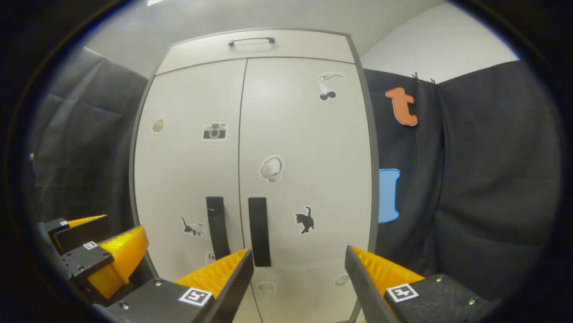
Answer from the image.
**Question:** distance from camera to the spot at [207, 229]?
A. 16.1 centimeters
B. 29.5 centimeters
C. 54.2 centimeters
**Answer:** B.

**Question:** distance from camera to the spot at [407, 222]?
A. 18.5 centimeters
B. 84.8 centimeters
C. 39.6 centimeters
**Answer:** B.

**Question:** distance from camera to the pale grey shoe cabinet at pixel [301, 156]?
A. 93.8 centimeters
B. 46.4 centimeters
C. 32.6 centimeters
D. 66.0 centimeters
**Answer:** C.

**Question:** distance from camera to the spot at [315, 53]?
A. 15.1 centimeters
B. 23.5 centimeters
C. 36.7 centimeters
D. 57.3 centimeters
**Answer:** C.

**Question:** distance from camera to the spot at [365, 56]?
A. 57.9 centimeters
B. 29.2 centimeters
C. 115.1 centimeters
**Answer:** C.

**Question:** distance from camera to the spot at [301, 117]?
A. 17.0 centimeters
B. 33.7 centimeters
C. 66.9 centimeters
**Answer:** B.

